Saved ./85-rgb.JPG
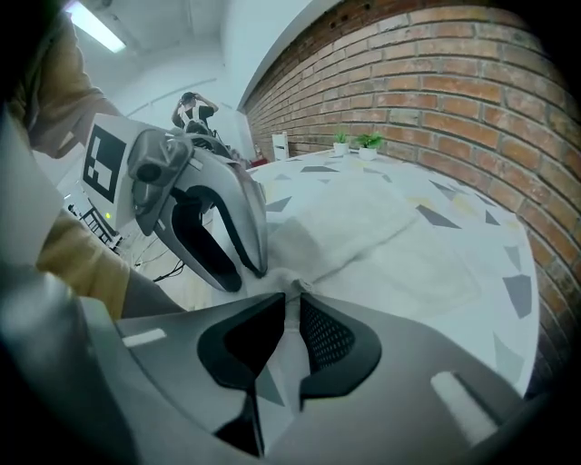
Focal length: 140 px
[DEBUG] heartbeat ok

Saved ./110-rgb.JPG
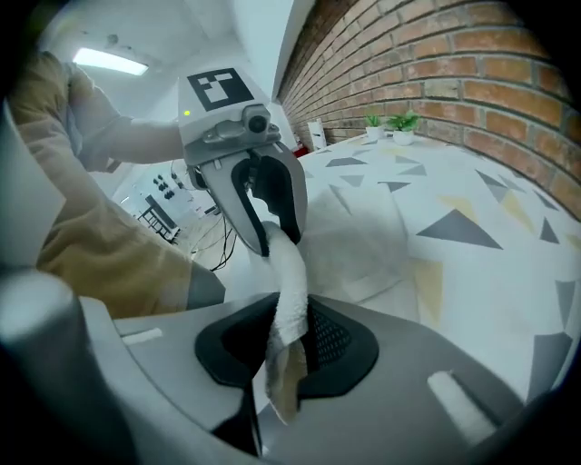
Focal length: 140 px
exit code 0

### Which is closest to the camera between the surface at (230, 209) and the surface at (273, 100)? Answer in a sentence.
It looks like the surface at (230, 209) is nearer.

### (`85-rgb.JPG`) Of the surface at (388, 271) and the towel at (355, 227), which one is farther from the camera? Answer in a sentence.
The towel at (355, 227) is farther.

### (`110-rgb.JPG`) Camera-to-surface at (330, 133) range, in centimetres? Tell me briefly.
90.7 centimetres.

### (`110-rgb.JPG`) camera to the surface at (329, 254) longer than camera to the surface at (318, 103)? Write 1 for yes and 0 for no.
0

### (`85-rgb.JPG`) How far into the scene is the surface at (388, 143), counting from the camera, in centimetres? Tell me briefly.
Estimated at 39.3 centimetres.

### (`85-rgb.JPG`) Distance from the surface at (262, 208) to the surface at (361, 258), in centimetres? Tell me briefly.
Straight line: 11.1 centimetres.

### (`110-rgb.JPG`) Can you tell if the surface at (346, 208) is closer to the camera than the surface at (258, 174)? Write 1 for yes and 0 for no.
0

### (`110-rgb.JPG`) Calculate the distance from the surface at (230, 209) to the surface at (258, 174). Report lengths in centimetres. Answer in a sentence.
My estimate is 7.3 centimetres.

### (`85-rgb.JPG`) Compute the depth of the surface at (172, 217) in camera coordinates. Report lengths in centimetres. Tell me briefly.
Somewhere near 9.3 centimetres.

